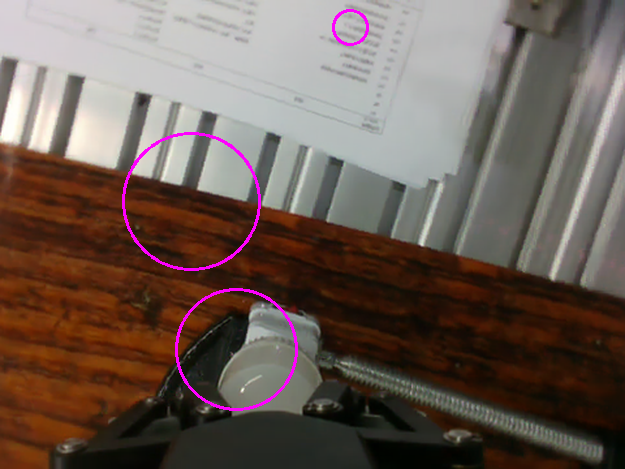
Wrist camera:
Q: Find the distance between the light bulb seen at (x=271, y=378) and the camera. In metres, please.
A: 0.234
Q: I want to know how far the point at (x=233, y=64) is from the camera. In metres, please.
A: 0.334
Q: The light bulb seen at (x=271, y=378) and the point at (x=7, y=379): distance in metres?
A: 0.213
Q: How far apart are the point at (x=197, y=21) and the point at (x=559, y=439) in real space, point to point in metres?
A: 0.314
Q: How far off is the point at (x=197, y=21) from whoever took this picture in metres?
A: 0.331
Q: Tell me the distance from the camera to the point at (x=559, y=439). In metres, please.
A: 0.346
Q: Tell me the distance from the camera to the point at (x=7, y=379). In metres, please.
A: 0.356
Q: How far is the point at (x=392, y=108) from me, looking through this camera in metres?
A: 0.340
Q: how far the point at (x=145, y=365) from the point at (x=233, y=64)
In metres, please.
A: 0.188
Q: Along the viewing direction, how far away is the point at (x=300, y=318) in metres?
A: 0.338
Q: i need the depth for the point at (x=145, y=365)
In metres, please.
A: 0.357
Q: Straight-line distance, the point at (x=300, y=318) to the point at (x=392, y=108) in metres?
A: 0.131
